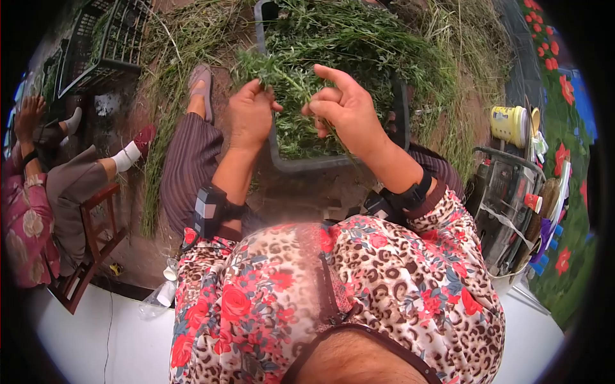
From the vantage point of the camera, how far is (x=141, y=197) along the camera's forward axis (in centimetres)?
65.7

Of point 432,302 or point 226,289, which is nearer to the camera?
point 432,302

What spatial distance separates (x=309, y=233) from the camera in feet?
0.895

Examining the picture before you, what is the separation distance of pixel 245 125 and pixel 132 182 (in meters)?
0.773

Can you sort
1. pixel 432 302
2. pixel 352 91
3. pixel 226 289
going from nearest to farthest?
pixel 432 302 → pixel 226 289 → pixel 352 91

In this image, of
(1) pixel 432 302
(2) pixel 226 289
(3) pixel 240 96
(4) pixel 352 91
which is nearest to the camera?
(1) pixel 432 302

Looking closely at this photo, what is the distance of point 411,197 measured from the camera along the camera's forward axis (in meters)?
0.244

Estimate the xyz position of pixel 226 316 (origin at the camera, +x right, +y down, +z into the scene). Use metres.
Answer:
(-0.072, 0.124, 0.149)

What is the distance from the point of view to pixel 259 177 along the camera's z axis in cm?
72.4

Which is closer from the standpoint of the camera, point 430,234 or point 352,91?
point 352,91

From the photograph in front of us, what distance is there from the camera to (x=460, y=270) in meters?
0.164

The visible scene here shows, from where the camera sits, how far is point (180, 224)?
0.942 ft

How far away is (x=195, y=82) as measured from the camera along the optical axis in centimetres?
52.4

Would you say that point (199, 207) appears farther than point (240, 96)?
No

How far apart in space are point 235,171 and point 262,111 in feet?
0.293

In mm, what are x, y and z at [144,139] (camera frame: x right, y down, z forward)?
(-583, -179, 546)

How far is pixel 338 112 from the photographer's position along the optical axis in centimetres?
21.8

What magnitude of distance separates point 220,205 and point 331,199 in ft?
1.913

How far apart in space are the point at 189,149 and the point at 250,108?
224mm

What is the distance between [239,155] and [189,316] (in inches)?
8.66

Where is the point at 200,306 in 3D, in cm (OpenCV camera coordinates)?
(-11.7, 13.8, 17.7)

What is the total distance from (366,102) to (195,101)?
0.531 meters

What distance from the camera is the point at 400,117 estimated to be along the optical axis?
462 mm
